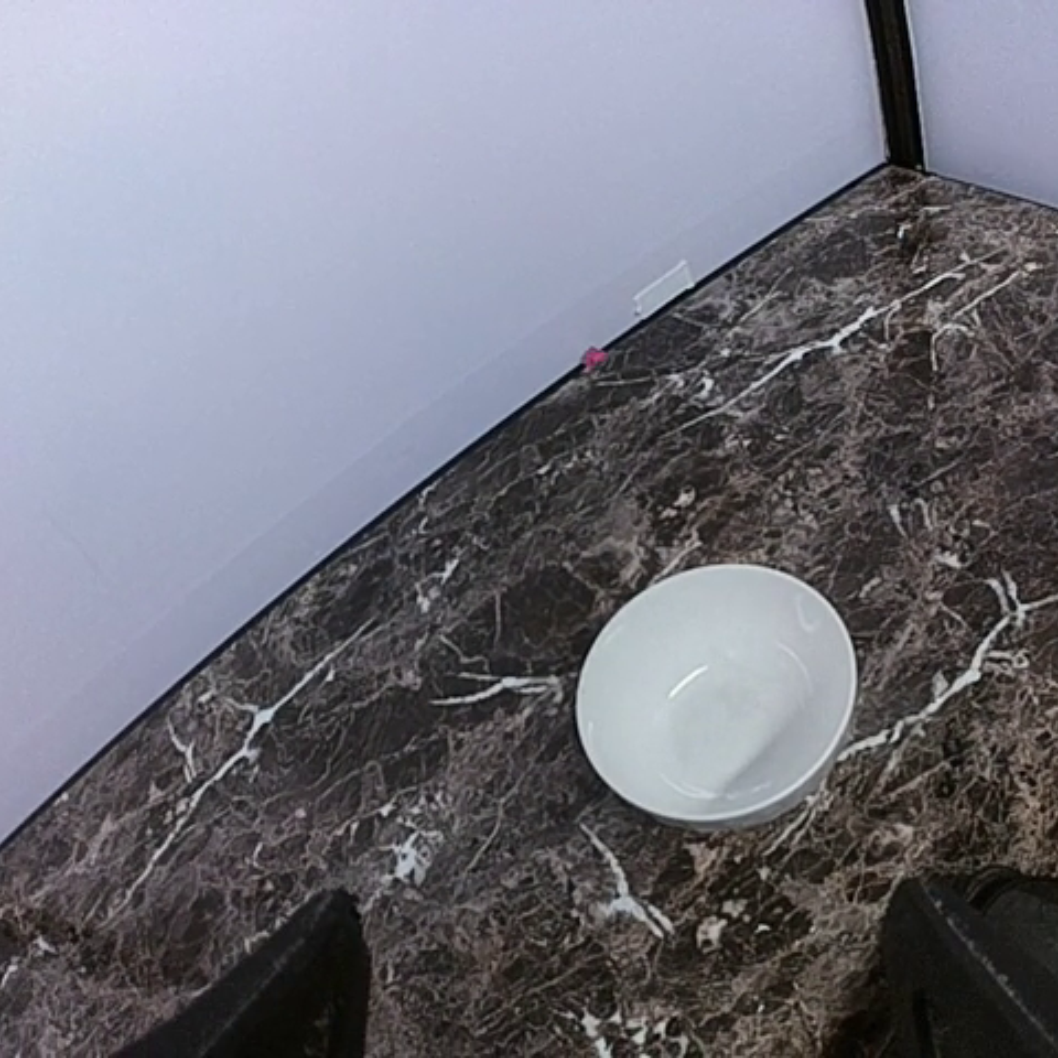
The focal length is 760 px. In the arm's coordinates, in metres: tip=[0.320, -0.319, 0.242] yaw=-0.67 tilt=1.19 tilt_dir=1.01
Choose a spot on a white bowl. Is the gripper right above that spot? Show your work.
White bowl: at (715, 693)
Where the gripper would land: (783, 1041)
Error right in the picture ≈ -0.013 m
Error up in the picture ≈ 0.161 m
Picture right, in the arm's axes = (cos(yaw), sin(yaw)) = (cos(-0.67), sin(-0.67)) = (0.784, -0.621)
Picture up, in the arm's axes = (-sin(yaw), cos(yaw)) = (0.621, 0.784)
Move = error right × picture right + error up × picture up = -0.013 × (0.784, -0.621) + 0.161 × (0.621, 0.784) = (0.090, 0.134) m
New position = tip + move = (0.320, -0.319) + (0.090, 0.134) = (0.410, -0.185) m
Length of the move = √(0.090² + 0.134²) = 0.161 m
Lined up (within 0.02 m)? 0.161 ≥ 0.02, so no
